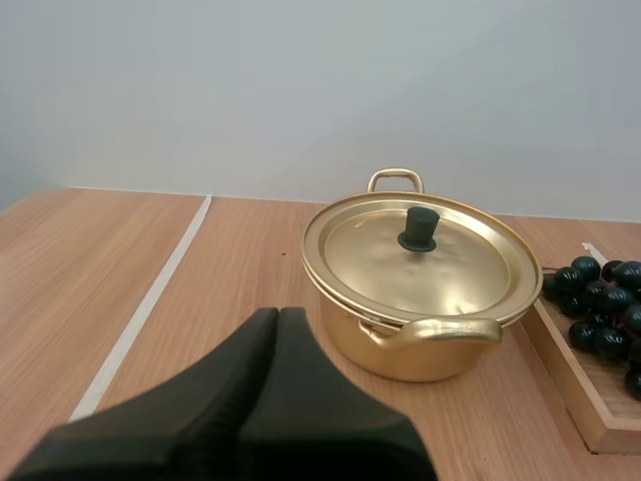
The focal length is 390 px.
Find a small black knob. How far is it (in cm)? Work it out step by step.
Position in the image: (422, 220)
Edge pixels: (415, 251), (421, 207)
Apparent span = √((421 − 415)² + (251 − 207)²) = 44 px
Real span ≈ 3.2 cm
Depth = focal length × real span / apparent span = 390 × 3.2 / 44 = 28.4 cm
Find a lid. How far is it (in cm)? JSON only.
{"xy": [404, 256], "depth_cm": 27.7}
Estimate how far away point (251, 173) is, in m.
0.486
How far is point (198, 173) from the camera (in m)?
0.487
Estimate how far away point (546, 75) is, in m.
0.415
